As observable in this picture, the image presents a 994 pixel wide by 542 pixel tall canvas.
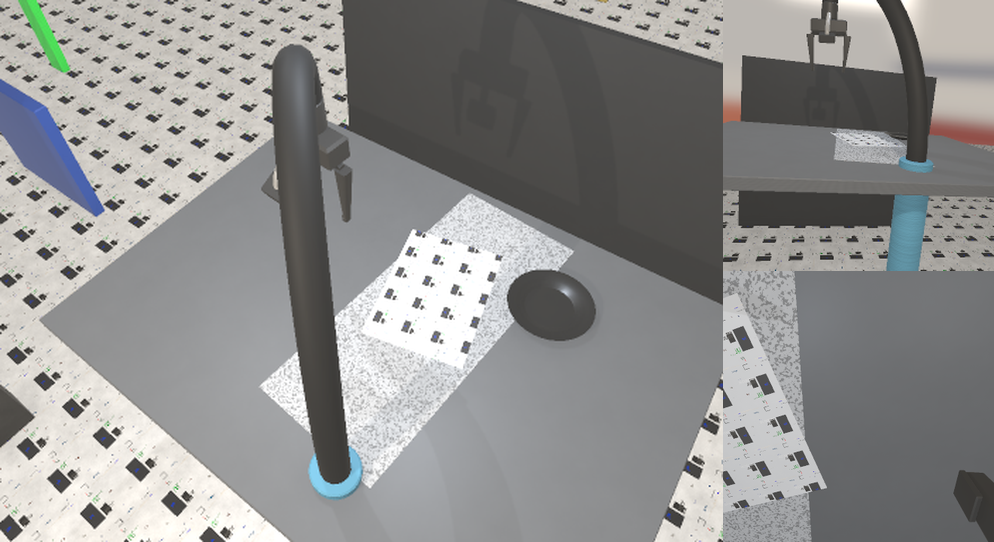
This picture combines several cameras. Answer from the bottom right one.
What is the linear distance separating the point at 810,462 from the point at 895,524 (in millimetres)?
188

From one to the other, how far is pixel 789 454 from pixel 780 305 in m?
0.205

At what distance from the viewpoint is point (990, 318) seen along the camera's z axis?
0.334 m

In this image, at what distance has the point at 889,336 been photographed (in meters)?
0.337

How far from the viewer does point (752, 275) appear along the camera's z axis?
0.981 ft

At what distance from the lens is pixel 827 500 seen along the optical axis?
1.485 ft

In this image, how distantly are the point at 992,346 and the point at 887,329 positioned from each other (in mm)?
125

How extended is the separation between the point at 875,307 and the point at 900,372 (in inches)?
3.34

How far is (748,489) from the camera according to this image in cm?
43.5

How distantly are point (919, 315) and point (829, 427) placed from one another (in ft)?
0.592

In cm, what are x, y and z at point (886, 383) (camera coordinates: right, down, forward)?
(3.4, -2.9, 36.5)

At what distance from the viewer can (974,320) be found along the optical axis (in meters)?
0.334

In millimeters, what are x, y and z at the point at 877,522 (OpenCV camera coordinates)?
(31, 193, 479)

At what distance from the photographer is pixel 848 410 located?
380 mm

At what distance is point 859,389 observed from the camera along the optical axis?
36.7 centimetres

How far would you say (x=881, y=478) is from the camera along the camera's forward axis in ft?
1.428

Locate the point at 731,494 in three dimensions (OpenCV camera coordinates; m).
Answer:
(-0.201, 0.141, 0.439)
